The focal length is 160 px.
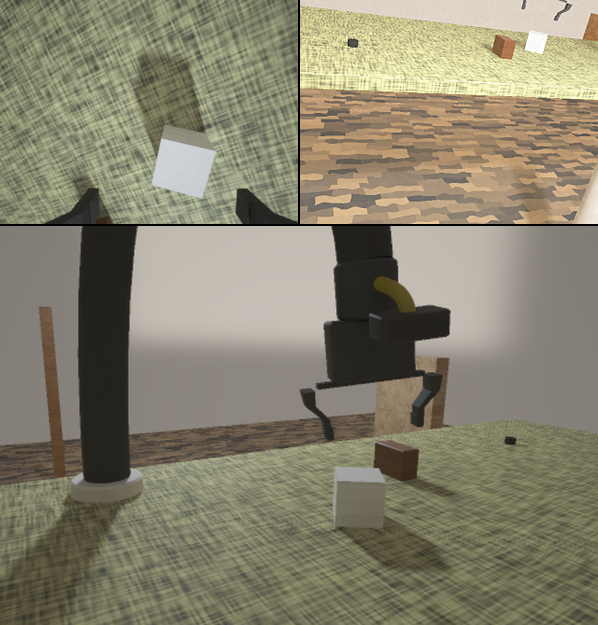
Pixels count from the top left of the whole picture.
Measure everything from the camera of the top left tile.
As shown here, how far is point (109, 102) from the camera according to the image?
22.3cm

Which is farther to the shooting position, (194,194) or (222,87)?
(222,87)

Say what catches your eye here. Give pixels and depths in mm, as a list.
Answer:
- cube (183, 161): 163 mm

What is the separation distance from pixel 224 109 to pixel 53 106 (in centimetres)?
24.1

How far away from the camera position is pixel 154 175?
0.563ft

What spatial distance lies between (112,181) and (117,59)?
0.182 meters

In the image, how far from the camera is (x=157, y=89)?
20.9cm

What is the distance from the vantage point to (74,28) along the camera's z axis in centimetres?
21.2

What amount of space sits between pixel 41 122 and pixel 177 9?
251 mm

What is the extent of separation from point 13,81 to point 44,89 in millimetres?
54

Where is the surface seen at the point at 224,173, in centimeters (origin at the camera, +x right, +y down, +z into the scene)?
(10.3, 8.3, 21.5)

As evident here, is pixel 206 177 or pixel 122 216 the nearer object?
pixel 206 177

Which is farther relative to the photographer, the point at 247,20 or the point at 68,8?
the point at 68,8

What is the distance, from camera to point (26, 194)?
0.279m

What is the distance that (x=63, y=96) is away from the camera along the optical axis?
9.17 inches

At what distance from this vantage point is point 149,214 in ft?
0.808

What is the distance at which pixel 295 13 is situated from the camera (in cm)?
17.1

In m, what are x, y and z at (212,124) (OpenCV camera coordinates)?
(0.083, 0.017, 0.206)
